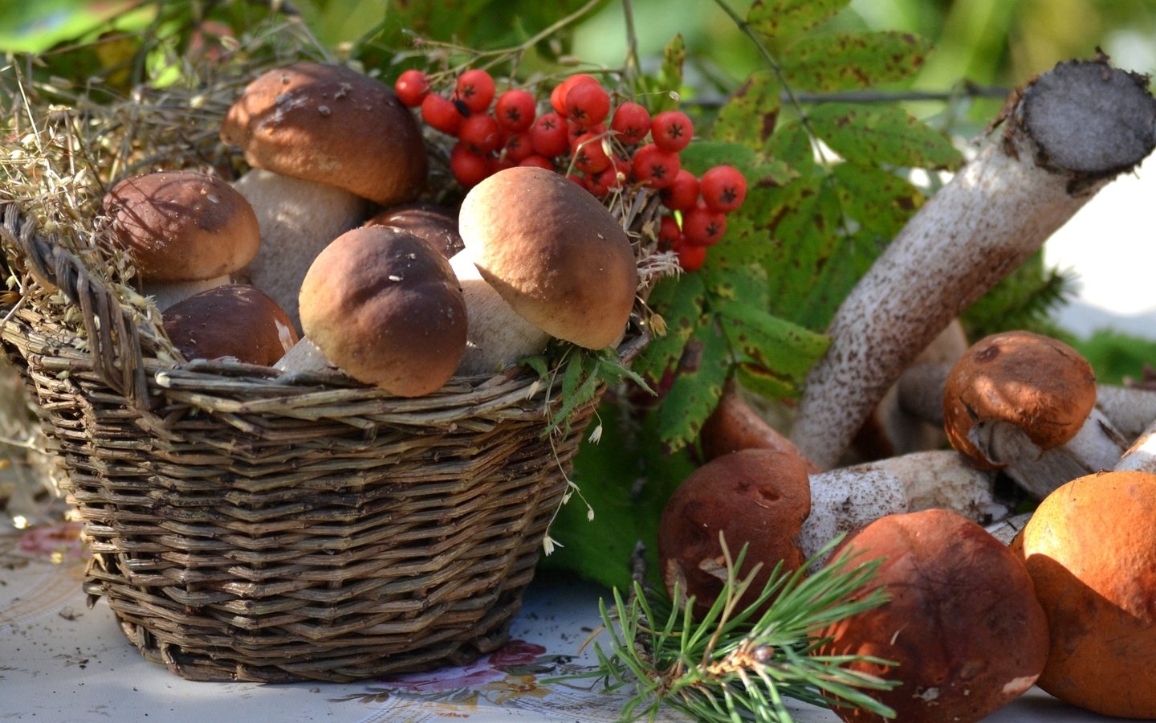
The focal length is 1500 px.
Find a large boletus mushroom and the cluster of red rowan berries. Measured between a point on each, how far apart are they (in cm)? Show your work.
Large boletus mushroom: at (318, 162), depth: about 31.7 cm
Cluster of red rowan berries: at (582, 149), depth: about 32.0 cm
Gap in the image plane: about 5.6 cm
Depth gap = 32.0 - 31.7 = 0.3 cm
Total distance = sqrt(gap in the image plane^2 + depth gap^2) = sqrt(5.6^2 + 0.3^2) = 5.6 cm
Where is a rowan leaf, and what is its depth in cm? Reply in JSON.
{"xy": [882, 136], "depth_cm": 37.1}
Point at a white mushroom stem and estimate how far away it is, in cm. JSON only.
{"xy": [893, 494], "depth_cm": 31.7}
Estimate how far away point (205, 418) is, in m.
0.267
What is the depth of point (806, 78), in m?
0.386
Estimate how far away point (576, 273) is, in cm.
27.2
